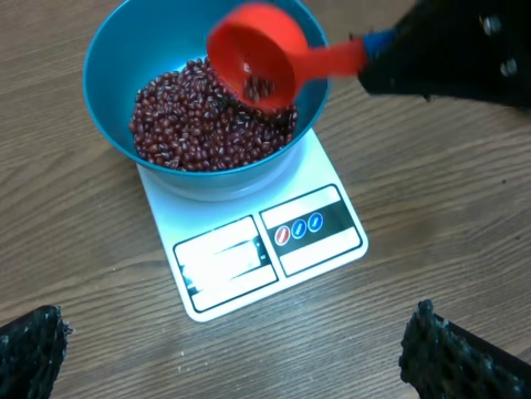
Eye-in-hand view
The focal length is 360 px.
the white scale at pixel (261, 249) distance along gripper axis ... 16.6 cm.
the blue bowl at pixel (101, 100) lateral side vs the fingertips ... Left.
Image vertical correction to aim the jaws at the orange-red scoop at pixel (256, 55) ... Up.
remaining stroke from the jaw tips to the orange-red scoop ... 17.6 cm.
the white scale L/R of the jaws ... Right.
